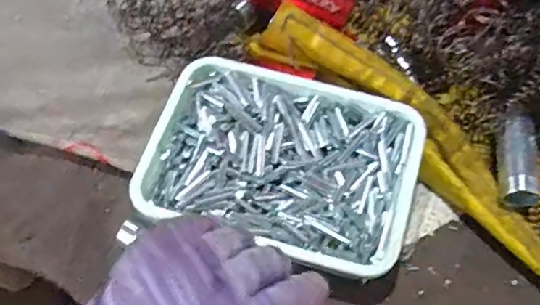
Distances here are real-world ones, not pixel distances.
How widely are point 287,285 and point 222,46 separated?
236 millimetres

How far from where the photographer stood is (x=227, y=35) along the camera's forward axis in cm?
43.2

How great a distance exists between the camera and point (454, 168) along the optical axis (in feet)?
1.22

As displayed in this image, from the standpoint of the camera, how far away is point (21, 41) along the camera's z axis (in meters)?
0.44

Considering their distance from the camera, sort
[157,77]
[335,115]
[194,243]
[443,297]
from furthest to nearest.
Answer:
[157,77] > [335,115] > [443,297] > [194,243]

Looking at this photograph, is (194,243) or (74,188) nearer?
(194,243)

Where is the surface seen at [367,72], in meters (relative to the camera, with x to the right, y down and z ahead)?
(0.068, -0.055, 0.371)

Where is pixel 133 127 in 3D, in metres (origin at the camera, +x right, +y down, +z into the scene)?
(-0.102, -0.018, 0.405)

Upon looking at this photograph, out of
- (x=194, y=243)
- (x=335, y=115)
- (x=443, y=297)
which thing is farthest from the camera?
(x=335, y=115)

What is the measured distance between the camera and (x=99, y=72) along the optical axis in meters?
0.43

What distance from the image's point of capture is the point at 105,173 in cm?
38.5

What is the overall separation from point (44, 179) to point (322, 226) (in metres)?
0.20

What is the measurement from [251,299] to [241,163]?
5.27 inches

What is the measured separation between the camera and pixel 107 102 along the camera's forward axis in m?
0.42

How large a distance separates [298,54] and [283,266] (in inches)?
7.17

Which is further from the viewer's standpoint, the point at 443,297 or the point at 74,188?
the point at 74,188

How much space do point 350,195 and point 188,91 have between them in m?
0.13

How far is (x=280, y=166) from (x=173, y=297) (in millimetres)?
146

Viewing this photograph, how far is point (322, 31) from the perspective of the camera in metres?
0.37

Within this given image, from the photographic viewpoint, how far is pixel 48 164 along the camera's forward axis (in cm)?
38.7

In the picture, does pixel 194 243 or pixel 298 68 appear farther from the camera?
pixel 298 68

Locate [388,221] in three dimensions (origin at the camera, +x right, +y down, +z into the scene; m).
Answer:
(0.076, 0.044, 0.335)

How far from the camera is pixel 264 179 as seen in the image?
36.6 cm
